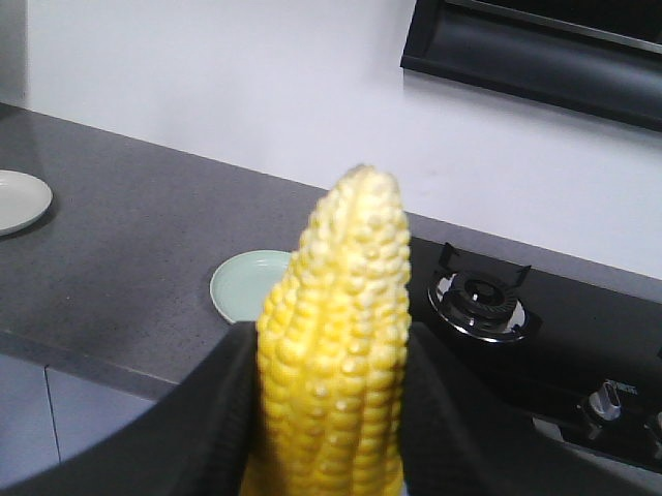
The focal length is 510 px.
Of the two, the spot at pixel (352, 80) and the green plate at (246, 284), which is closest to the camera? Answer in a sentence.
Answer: From the camera's viewpoint, the closer of the spot at pixel (352, 80) and the green plate at (246, 284) is the green plate at (246, 284).
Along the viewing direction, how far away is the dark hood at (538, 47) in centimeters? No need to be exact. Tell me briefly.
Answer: The depth of the dark hood at (538, 47) is 88 centimetres.
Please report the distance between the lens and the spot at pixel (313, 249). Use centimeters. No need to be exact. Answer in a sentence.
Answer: From the look of it, the spot at pixel (313, 249) is 11 centimetres from the camera.
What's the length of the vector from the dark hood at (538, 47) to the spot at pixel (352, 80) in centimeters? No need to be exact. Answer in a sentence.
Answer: The dark hood at (538, 47) and the spot at pixel (352, 80) sit about 34 centimetres from each other.
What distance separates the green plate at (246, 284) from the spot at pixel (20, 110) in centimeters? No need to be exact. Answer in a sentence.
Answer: The green plate at (246, 284) and the spot at pixel (20, 110) are 77 centimetres apart.
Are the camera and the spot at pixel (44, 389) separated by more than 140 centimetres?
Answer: No
